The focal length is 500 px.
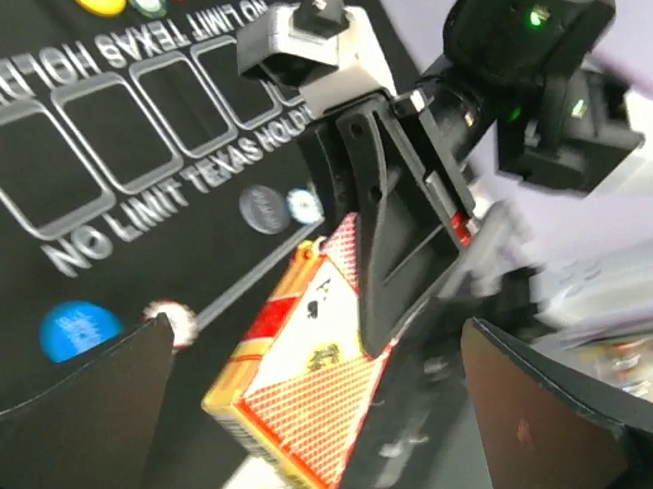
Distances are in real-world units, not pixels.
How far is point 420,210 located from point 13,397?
8.46 inches

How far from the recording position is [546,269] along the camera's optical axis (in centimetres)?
56.7

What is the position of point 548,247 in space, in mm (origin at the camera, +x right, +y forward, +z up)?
(401, 883, -5)

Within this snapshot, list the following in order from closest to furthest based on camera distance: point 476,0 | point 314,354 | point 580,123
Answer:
point 314,354
point 476,0
point 580,123

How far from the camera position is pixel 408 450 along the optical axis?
1.793ft

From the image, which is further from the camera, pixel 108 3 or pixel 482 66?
pixel 108 3

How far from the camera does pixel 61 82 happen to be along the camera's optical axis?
1.356ft

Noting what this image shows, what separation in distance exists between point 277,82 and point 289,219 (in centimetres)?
26.9

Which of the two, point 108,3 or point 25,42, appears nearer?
point 25,42

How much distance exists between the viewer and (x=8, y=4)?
15.96 inches

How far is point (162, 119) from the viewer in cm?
46.6

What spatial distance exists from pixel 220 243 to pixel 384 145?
256mm

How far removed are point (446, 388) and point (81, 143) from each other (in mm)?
488

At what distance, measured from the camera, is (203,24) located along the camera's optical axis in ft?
1.746

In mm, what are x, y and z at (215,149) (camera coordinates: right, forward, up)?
(-109, 495, 93)

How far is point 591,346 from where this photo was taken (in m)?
0.875

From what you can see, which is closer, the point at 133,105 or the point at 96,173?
the point at 96,173

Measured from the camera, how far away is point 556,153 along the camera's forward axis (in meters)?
0.306

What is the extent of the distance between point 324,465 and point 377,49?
0.204 meters

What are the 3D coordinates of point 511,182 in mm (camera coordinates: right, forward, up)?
(323, 859, 107)

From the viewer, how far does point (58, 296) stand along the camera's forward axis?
36.3 cm

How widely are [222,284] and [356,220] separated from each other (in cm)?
22.8

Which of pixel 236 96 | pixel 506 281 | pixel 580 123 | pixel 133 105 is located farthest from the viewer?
pixel 506 281
